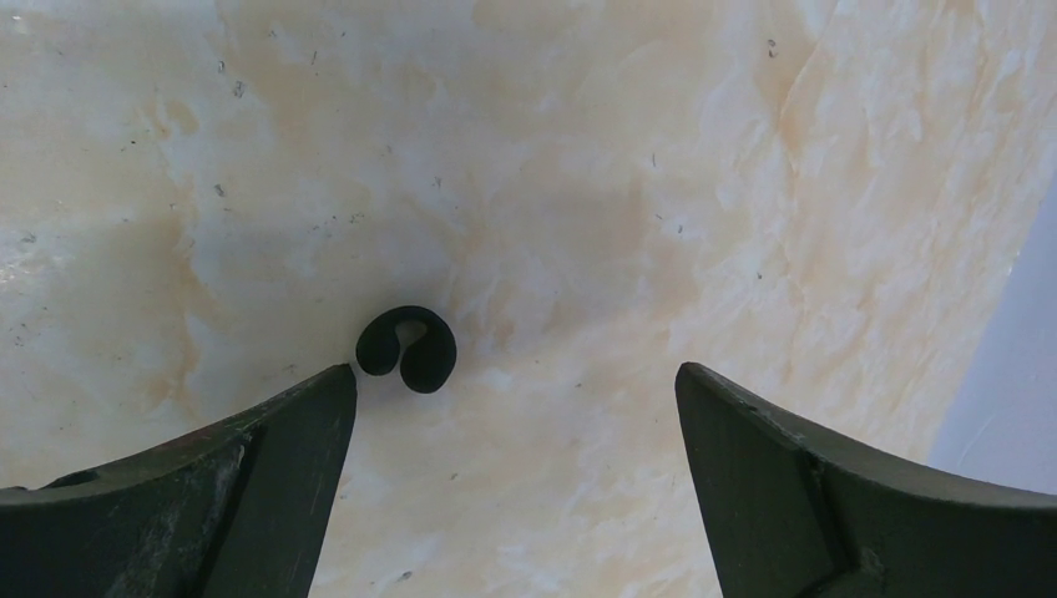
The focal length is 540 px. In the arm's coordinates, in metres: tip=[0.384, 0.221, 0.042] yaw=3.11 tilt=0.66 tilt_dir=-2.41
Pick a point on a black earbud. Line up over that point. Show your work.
Black earbud: pixel (428, 364)
Going straight down, the gripper lands at: (477, 339)
Offset right in the picture ≈ -0.017 m
Offset up in the picture ≈ -0.003 m
Picture right, in the arm's axes = (cos(yaw), sin(yaw)) = (cos(3.11), sin(3.11)) = (-1.000, 0.032)
Picture up, in the arm's axes = (-sin(yaw), cos(yaw)) = (-0.032, -1.000)
Move = offset right × picture right + offset up × picture up = -0.017 × (-1.000, 0.032) + (-0.003) × (-0.032, -1.000) = (0.017, 0.002) m
New position = tip + move = (0.384, 0.221) + (0.017, 0.002) = (0.401, 0.223) m
Distance to move = √(0.017² + 0.002²) = 0.017 m
Lined up before moving (within 0.02 m)? 0.017 < 0.02, so yes
